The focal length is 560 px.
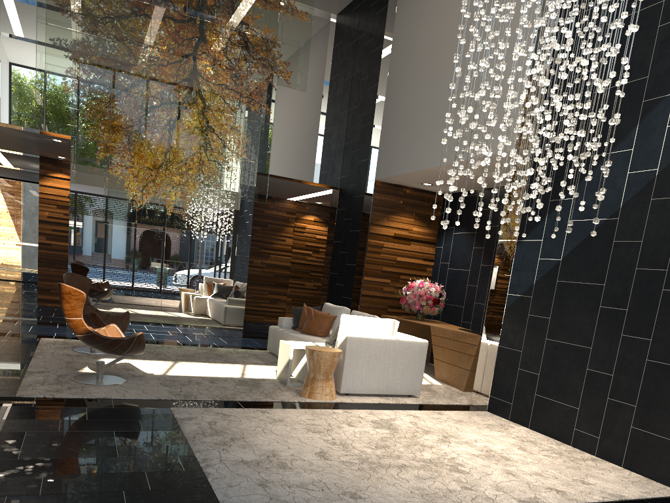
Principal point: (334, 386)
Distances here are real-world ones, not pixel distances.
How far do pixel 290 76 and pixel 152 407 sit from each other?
6072mm

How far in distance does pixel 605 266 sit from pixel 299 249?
29.5 feet

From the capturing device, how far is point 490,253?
8.25 meters

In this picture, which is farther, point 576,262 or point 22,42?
point 22,42

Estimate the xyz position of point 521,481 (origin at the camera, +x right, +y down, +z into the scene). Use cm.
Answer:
(133, 67, 402)

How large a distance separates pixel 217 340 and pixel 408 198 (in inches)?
152

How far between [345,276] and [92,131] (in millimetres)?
4334

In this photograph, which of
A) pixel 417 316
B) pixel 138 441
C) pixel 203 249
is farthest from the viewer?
pixel 203 249

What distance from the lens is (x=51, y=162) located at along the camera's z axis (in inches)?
422

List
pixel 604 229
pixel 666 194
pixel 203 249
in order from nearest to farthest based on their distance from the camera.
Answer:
pixel 666 194
pixel 604 229
pixel 203 249

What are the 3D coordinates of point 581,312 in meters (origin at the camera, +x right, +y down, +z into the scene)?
(2.24, -0.68, 5.13)

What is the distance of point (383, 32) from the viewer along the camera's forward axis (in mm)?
8716

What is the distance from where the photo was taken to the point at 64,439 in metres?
3.79

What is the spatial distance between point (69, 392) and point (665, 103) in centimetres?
545

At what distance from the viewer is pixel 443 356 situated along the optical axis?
25.8ft

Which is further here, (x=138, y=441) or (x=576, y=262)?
(x=576, y=262)

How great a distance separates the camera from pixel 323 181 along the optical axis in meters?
9.92

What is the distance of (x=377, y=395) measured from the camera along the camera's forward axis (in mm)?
6379

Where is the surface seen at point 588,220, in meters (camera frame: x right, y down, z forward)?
(2.28, -1.50, 5.08)

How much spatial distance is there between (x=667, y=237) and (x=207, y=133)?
631cm

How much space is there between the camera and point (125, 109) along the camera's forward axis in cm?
766

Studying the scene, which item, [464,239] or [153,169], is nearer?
[153,169]

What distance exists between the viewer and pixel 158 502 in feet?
9.84
